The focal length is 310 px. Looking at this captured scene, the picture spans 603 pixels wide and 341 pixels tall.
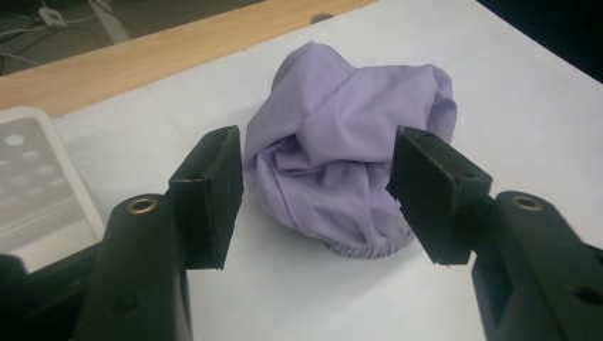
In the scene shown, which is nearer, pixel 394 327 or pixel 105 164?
pixel 394 327

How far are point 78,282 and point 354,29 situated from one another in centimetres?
43.0

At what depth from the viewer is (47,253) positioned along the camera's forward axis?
21.9 centimetres

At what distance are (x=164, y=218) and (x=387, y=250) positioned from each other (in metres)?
0.208

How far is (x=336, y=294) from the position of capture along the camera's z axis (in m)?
0.233

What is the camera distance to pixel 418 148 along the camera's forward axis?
9.4cm

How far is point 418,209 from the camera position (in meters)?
0.094

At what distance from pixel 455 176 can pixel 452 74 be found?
0.378 meters

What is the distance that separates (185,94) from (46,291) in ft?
0.922

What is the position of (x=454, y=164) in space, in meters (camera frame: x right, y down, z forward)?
(0.042, -0.002, 0.084)

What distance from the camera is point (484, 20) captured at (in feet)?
1.573

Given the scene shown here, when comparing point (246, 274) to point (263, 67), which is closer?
point (246, 274)

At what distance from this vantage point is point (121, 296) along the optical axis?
5.2cm

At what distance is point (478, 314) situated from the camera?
241 millimetres

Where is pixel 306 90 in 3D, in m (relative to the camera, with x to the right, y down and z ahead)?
(0.003, -0.055, 0.210)

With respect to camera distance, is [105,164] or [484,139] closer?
[105,164]

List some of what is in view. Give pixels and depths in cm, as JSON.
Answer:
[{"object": "cloth", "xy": [342, 149], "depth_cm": 19.6}]

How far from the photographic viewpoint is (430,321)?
9.17 inches
